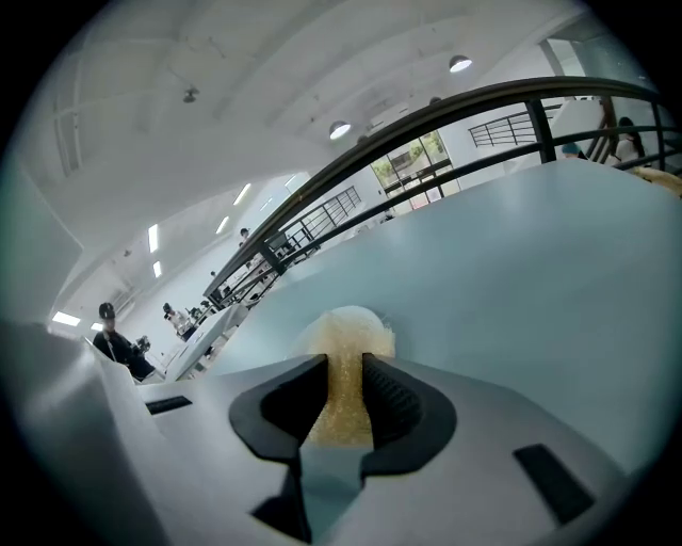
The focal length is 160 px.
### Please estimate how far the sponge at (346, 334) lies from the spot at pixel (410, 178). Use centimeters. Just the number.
739.0

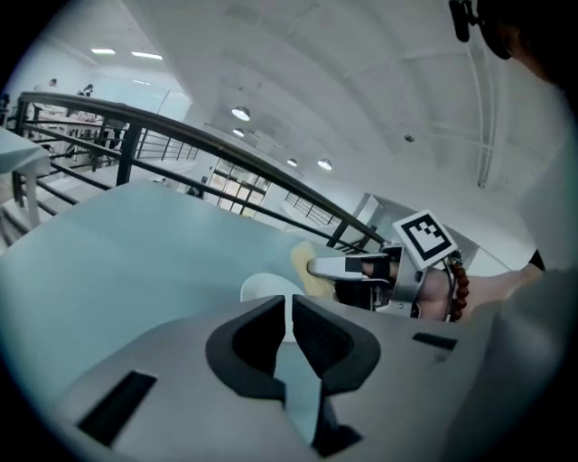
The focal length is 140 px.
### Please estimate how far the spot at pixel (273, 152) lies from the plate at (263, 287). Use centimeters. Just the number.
696.8

